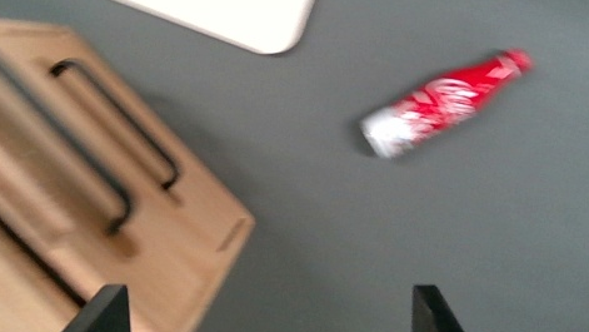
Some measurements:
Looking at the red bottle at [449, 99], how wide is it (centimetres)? Roughly 5.5 cm.
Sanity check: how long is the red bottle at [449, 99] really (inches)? Roughly 8.0 in.
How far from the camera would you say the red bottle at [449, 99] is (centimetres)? Roughly 53.3 cm.
